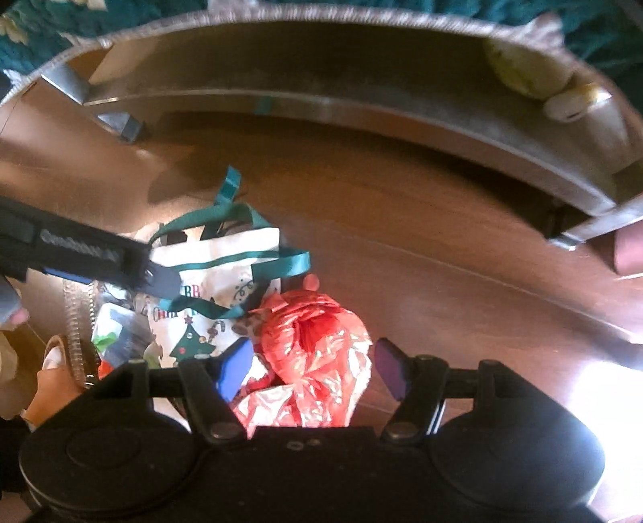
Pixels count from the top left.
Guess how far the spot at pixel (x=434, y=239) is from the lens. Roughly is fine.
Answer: 262 mm
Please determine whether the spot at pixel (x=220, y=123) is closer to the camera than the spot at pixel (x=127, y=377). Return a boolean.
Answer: False
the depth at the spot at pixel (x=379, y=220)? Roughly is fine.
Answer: 272 mm
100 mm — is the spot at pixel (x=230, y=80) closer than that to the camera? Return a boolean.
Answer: False
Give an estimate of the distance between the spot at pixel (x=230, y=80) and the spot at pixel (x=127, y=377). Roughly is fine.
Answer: 219 mm
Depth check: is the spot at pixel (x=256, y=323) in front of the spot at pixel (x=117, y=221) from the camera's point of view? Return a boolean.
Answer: True
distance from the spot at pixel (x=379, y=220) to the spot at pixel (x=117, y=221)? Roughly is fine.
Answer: 323 mm
